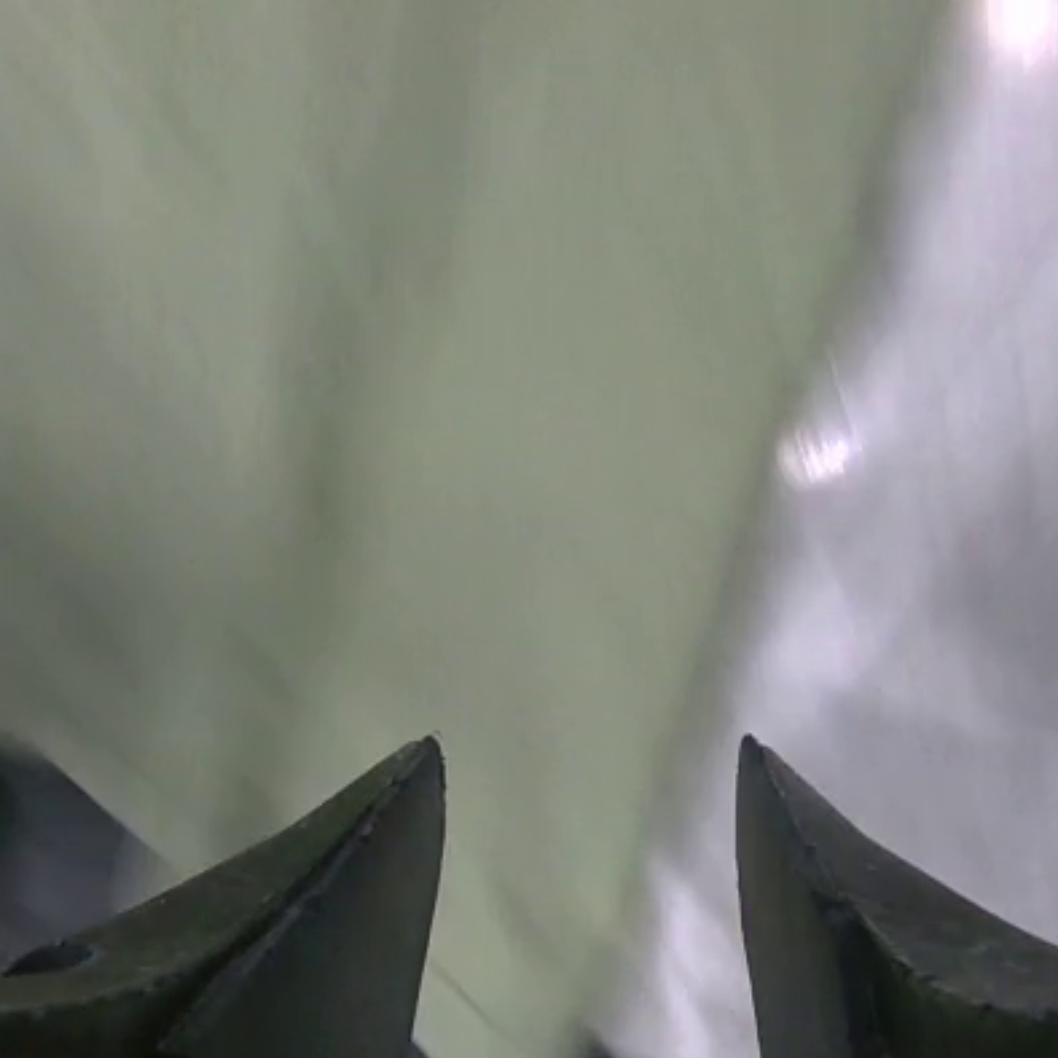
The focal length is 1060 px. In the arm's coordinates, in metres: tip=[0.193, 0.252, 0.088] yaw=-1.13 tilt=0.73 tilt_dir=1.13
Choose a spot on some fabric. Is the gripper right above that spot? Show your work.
Fabric: pixel (406, 320)
Where the gripper would land: (791, 619)
Error right in the picture ≈ -0.093 m
Error up in the picture ≈ 0.056 m
Picture right, in the arm's axes = (cos(yaw), sin(yaw)) = (cos(-1.13), sin(-1.13)) = (0.427, -0.904)
Picture up, in the arm's axes = (-sin(yaw), cos(yaw)) = (0.904, 0.427)
Move = error right * picture right + error up * picture up = -0.093 * (0.427, -0.904) + 0.056 * (0.904, 0.427) = (0.011, 0.108) m
New position = tip + move = (0.193, 0.252) + (0.011, 0.108) = (0.204, 0.360) m
Length of the move = sqrt(0.011^2 + 0.108^2) = 0.109 m
Lined up (within 0.02 m)? 0.109 >= 0.02, so no
